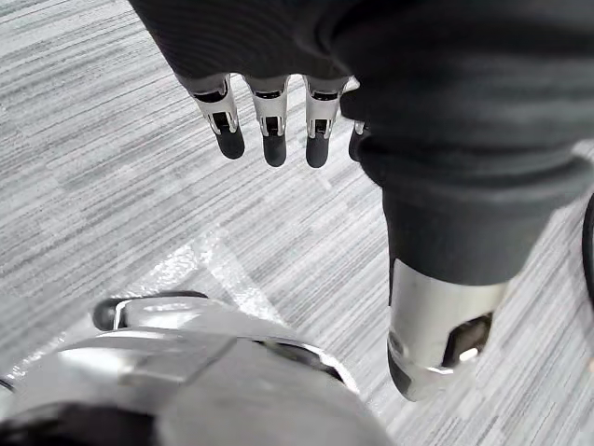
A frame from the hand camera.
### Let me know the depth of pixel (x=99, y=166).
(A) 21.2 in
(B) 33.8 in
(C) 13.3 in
(A) 21.2 in

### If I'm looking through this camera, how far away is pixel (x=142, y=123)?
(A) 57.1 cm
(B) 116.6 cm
(A) 57.1 cm

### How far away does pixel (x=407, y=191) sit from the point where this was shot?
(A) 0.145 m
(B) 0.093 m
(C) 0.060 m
(C) 0.060 m

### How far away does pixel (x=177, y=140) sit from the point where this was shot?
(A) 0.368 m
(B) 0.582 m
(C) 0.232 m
(B) 0.582 m

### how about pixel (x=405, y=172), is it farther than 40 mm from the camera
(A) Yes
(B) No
(A) Yes

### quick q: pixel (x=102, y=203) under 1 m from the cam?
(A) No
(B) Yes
(B) Yes

